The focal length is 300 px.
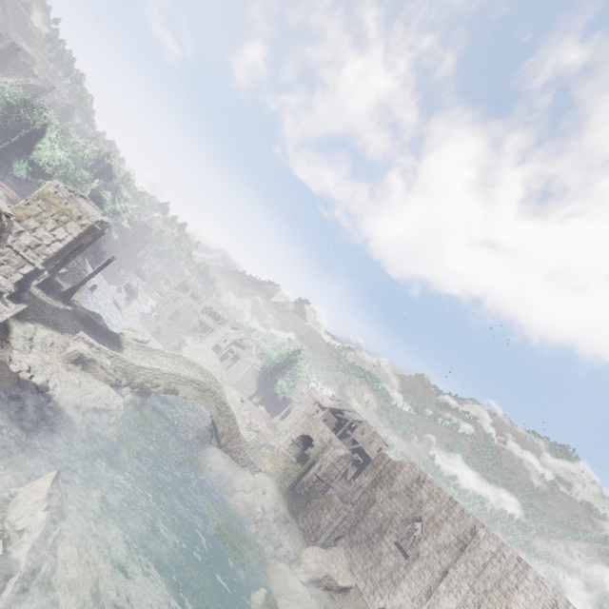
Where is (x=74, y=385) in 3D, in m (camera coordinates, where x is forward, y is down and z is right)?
(16.62, 4.44, -12.55)

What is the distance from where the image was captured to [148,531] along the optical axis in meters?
15.0

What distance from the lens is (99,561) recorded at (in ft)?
36.9

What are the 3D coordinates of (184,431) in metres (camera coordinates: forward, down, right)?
(26.89, 11.22, -10.63)

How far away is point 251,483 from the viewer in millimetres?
25672

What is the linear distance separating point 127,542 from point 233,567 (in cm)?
706

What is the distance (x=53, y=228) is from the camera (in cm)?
1603

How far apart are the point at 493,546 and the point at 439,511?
3915 millimetres

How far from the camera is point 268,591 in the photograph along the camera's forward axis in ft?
54.3

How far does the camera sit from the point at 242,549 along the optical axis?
19.2 m

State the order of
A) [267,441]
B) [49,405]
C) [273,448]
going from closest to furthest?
[49,405] → [273,448] → [267,441]

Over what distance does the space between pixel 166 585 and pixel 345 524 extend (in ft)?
55.5

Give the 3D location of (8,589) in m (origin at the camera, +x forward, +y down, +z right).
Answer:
(8.11, 7.59, -7.89)

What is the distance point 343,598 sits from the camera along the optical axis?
68.7ft

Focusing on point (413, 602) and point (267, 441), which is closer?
point (413, 602)

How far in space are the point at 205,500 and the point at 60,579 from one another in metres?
11.3

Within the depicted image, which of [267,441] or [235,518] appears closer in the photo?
[235,518]

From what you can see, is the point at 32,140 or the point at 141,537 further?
the point at 32,140

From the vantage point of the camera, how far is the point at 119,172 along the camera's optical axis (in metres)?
42.4

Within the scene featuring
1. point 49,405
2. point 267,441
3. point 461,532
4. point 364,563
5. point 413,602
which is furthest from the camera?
point 267,441

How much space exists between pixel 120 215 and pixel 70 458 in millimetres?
38713

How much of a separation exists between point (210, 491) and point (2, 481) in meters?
14.7

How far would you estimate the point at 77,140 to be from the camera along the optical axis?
40.2 m
